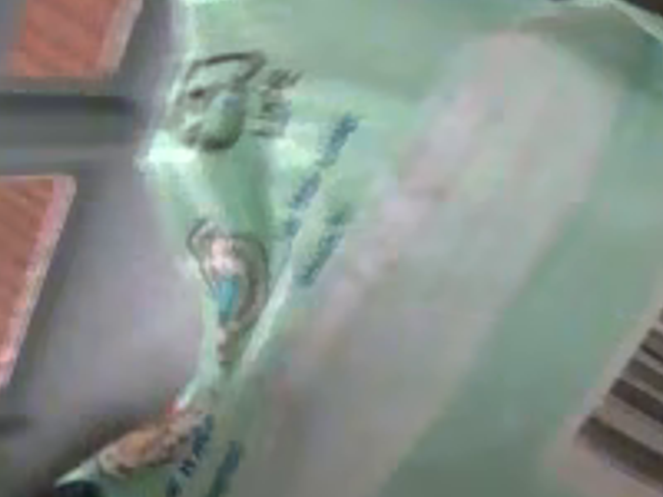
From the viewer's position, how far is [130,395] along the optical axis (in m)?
0.125

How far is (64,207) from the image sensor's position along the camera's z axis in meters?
0.115

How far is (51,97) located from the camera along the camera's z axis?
10.7 centimetres

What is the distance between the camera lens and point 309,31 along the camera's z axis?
95mm

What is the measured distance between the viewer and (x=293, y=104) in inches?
3.69

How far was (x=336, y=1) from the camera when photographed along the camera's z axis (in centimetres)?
9.5

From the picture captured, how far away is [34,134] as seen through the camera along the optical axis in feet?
0.355

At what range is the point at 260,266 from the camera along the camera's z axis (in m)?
0.094
